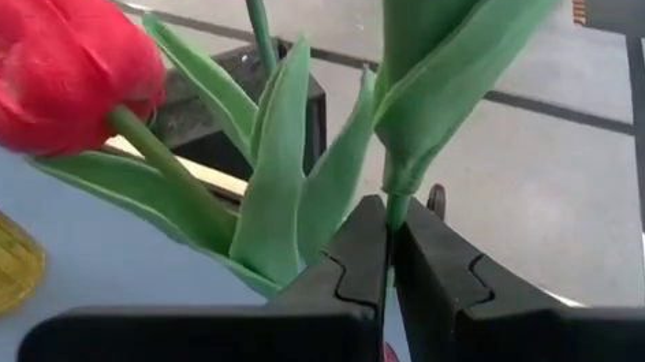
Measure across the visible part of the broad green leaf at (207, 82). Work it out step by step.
Real size ≈ 1.1 cm
Opposite edges: (197, 90), (224, 69)
Size in pixels = √((224 − 197)² + (90 − 69)²) = 34 px
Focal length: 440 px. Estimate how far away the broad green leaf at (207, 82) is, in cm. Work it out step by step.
Depth = focal length × real size ÷ size in pixels = 440 × 1.1 ÷ 34 = 14.2 cm
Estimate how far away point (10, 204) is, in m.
0.401
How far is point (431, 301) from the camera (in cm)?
6.9
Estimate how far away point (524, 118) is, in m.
1.714
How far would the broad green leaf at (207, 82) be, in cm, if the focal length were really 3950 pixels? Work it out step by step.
Depth = focal length × real size ÷ size in pixels = 3950 × 1.1 ÷ 34 = 127.8 cm
